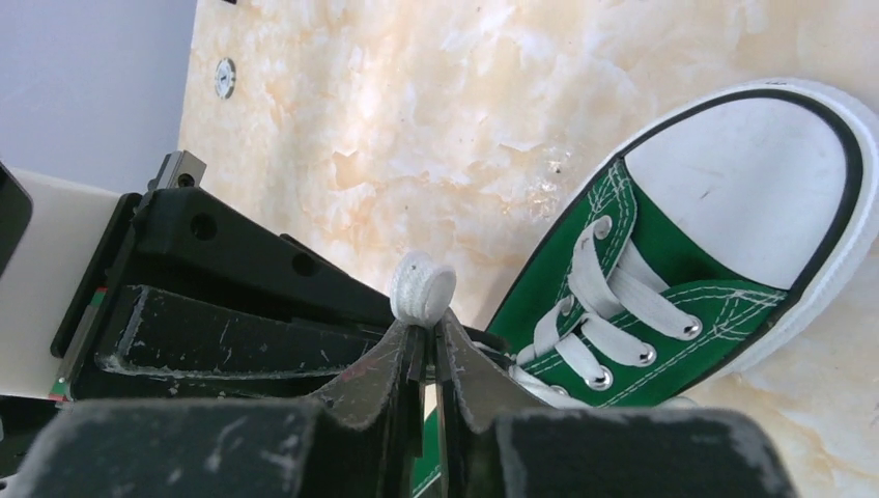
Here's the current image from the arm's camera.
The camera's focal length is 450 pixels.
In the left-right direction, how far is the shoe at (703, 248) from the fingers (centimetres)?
9.1 right

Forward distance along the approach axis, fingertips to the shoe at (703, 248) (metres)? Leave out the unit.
0.015

